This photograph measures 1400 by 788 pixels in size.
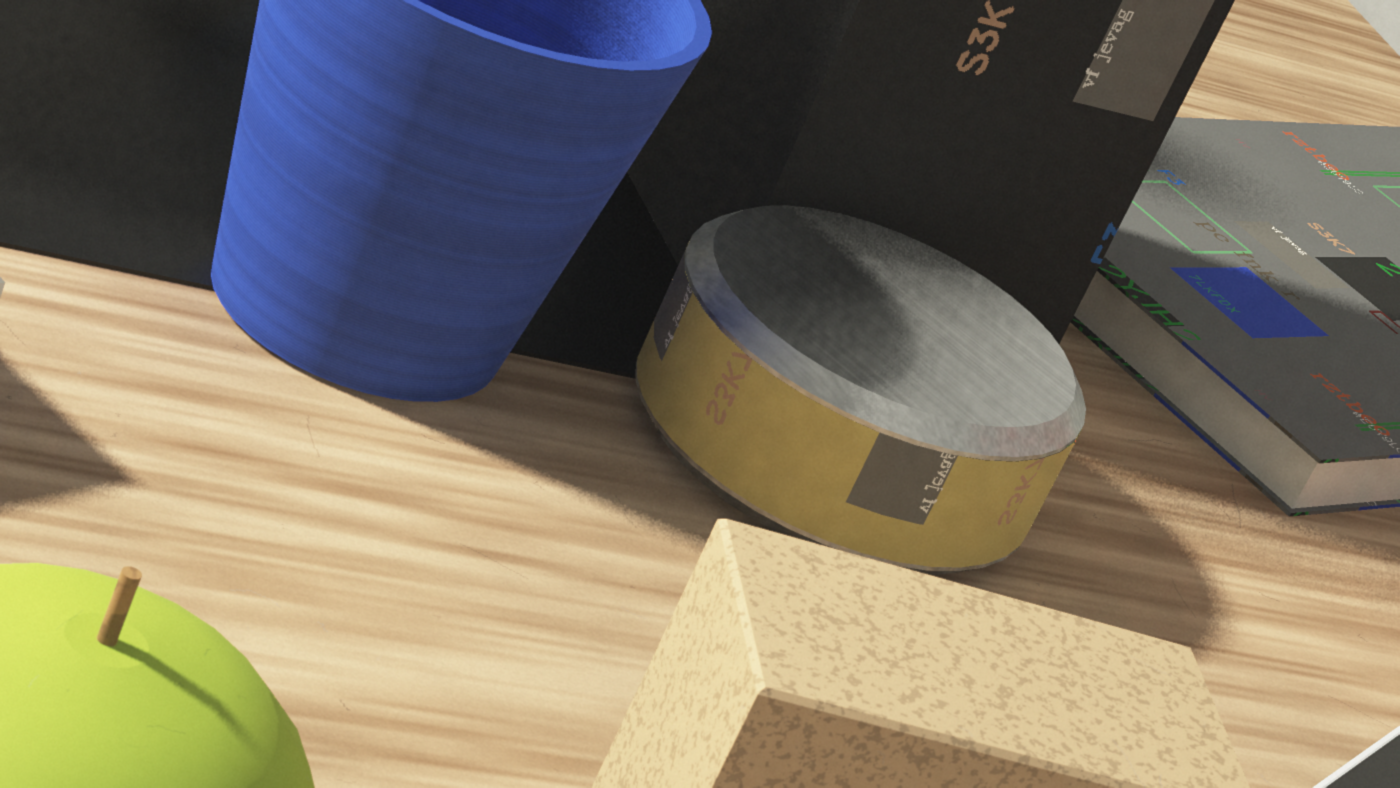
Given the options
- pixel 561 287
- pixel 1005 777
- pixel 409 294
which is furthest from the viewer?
pixel 561 287

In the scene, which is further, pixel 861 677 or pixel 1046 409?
pixel 1046 409

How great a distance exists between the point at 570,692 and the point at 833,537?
8.4 cm

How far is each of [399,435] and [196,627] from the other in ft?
0.64

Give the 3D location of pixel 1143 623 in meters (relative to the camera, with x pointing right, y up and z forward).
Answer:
(0.088, -0.045, 0.652)

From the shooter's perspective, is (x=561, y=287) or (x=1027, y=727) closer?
(x=1027, y=727)

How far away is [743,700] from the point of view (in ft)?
1.29

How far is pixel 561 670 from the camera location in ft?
1.82

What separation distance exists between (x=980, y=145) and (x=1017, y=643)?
10.63 inches

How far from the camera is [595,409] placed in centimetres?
63.9

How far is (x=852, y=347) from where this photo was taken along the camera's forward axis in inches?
24.44

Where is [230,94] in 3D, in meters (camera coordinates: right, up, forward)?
(-0.099, 0.063, 0.693)

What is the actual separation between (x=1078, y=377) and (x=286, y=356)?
211 millimetres

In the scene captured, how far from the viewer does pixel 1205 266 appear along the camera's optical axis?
0.79m

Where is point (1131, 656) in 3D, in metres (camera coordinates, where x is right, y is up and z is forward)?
(0.057, -0.034, 0.433)

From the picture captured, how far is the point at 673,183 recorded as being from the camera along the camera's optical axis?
2.342ft

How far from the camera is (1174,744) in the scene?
0.42m

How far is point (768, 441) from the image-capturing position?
0.61 metres

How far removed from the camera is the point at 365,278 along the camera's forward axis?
0.59m

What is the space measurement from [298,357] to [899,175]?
14.1cm

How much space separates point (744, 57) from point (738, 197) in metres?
0.03

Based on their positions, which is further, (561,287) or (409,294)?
(561,287)

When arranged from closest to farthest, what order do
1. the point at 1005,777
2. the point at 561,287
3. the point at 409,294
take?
the point at 1005,777 < the point at 409,294 < the point at 561,287
